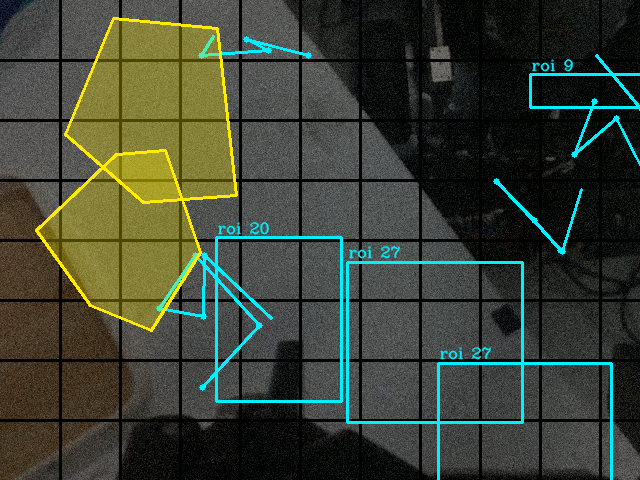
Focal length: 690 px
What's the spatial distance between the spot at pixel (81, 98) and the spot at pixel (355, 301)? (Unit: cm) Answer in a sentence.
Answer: The direct distance between the spot at pixel (81, 98) and the spot at pixel (355, 301) works out to 24.8cm.
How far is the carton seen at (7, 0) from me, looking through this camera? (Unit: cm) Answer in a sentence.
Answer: The camera sees the carton seen at (7, 0) at a depth of 51.2cm.
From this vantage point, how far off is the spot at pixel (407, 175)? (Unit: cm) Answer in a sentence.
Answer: Along the camera's viewing axis, the spot at pixel (407, 175) is 47.5cm out.
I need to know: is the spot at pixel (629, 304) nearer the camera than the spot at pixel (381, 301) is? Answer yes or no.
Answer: No.
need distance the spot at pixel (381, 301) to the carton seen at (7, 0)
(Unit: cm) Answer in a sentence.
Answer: distance from the spot at pixel (381, 301) to the carton seen at (7, 0) is roughly 34.9cm
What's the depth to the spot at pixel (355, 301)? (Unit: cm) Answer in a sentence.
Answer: The depth of the spot at pixel (355, 301) is 45.7cm.
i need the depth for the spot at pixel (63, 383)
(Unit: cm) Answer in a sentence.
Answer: The depth of the spot at pixel (63, 383) is 46.0cm.
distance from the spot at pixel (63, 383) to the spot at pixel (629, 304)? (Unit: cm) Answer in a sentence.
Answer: The real-world distance between the spot at pixel (63, 383) and the spot at pixel (629, 304) is approximately 67.2cm.
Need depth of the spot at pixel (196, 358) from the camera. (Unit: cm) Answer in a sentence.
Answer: From the viewpoint of this photo, the spot at pixel (196, 358) is 45.7cm away.
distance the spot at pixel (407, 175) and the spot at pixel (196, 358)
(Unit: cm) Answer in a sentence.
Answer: The vector from the spot at pixel (407, 175) to the spot at pixel (196, 358) has a length of 18.9cm.
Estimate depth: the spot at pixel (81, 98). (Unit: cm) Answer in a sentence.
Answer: Relative to the camera, the spot at pixel (81, 98) sits at a depth of 50.7cm.
